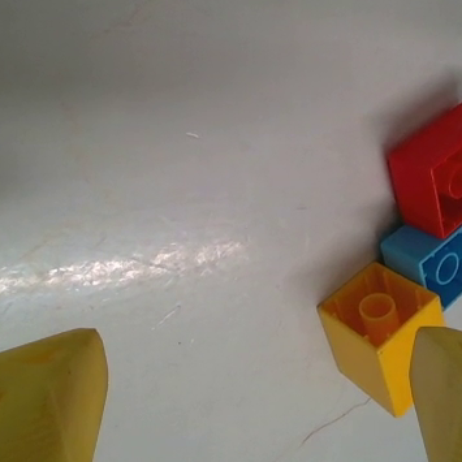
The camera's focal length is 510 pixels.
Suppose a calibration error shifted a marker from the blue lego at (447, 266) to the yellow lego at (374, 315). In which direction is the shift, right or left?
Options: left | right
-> left
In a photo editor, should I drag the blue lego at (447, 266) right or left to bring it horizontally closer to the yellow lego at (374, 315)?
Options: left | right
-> left
